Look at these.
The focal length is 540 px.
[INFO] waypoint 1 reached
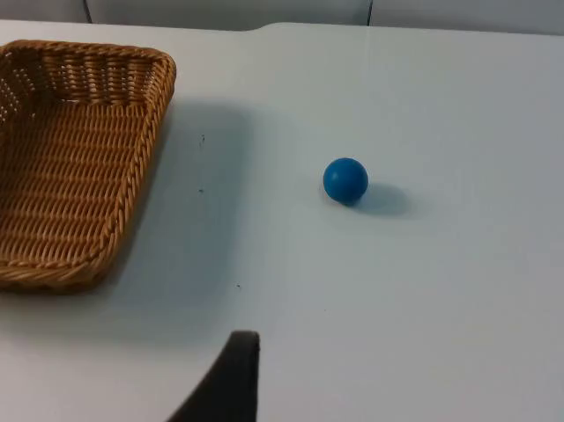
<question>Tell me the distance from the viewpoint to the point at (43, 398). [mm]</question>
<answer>383 millimeters</answer>
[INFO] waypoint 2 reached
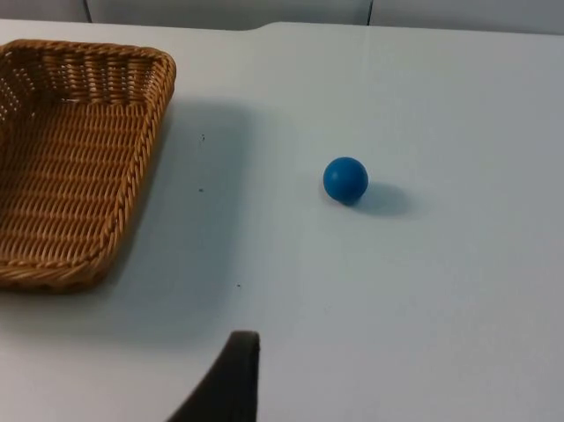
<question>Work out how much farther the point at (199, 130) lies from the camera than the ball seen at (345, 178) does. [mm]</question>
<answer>83 millimeters</answer>
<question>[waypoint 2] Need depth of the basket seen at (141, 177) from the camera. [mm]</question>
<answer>448 millimeters</answer>
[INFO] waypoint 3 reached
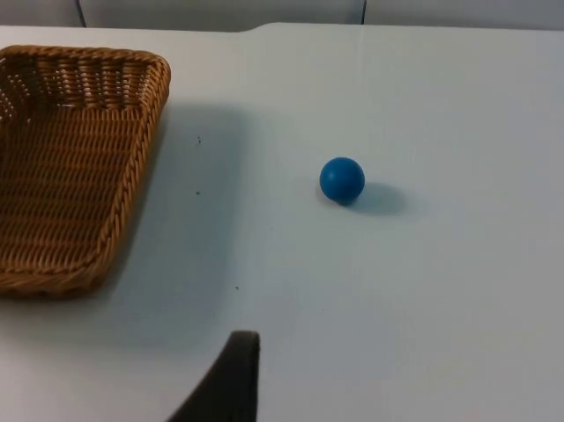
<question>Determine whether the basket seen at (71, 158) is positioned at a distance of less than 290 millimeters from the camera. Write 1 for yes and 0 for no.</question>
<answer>0</answer>
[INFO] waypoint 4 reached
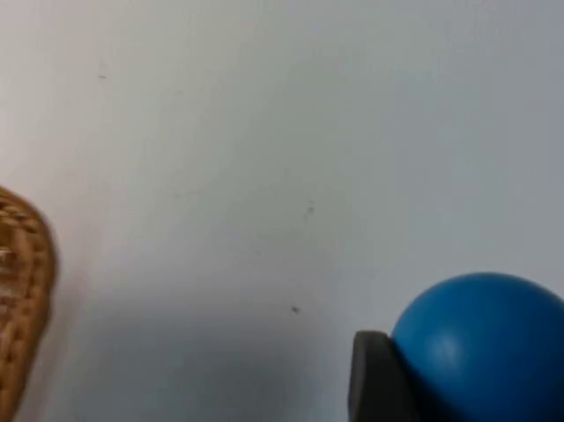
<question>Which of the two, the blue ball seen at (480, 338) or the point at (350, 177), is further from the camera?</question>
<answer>The point at (350, 177)</answer>
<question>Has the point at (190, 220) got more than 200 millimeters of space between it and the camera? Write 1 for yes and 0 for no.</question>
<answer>1</answer>
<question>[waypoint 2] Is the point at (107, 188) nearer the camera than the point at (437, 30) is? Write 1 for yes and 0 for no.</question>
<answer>1</answer>
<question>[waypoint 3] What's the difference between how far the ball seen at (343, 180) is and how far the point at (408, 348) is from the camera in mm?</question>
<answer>69 millimeters</answer>
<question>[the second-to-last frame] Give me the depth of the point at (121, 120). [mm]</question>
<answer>566 millimeters</answer>
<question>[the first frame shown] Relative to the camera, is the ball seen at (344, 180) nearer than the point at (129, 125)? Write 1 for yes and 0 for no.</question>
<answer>1</answer>
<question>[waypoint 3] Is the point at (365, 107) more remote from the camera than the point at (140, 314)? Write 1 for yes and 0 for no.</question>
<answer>1</answer>
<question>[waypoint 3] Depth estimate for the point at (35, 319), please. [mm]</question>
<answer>424 millimeters</answer>
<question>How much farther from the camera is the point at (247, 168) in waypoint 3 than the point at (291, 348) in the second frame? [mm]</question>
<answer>122 millimeters</answer>
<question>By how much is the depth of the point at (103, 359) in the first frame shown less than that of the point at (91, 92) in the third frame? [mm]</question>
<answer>165 millimeters</answer>
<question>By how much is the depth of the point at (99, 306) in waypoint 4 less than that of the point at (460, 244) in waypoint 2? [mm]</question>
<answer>70 millimeters</answer>
